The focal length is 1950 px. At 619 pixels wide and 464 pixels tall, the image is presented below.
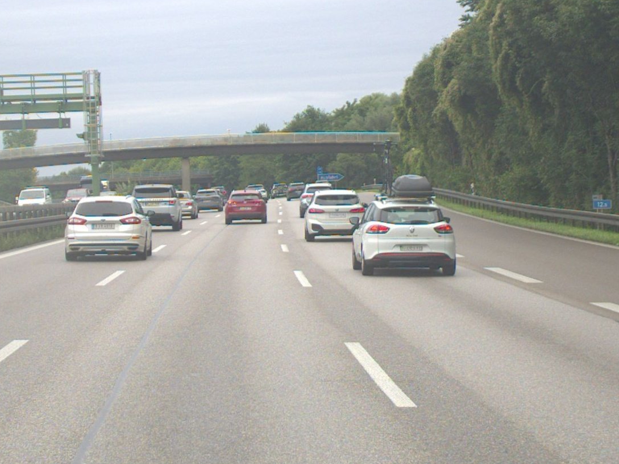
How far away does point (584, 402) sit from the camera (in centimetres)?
1467

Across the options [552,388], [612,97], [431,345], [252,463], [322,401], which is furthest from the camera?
[612,97]

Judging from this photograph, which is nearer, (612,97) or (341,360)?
(341,360)

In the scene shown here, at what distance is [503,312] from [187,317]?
13.4 feet

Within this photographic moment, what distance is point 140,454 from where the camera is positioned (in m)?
11.4

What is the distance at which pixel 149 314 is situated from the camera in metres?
24.0

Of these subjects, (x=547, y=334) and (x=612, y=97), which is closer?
(x=547, y=334)

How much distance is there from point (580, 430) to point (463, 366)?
15.0 feet

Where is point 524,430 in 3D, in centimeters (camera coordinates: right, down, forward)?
(139, 128, 1274)

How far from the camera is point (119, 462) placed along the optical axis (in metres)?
11.2

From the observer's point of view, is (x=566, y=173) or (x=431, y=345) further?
(x=566, y=173)

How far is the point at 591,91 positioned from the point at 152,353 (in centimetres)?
5563

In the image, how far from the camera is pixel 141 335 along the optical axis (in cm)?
2069

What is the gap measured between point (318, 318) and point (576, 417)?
33.1 feet

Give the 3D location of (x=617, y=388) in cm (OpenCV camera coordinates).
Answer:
(244, 124, 1562)

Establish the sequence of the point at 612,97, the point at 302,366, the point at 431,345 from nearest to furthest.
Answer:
the point at 302,366, the point at 431,345, the point at 612,97

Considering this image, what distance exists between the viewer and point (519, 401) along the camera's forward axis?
14.6m

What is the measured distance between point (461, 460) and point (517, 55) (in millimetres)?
65646

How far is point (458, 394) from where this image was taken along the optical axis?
593 inches

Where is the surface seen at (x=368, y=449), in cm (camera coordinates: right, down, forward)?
(36, 131, 1184)

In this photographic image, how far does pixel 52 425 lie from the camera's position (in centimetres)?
1273

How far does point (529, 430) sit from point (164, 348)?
6.84 meters

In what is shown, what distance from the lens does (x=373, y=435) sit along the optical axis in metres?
12.4
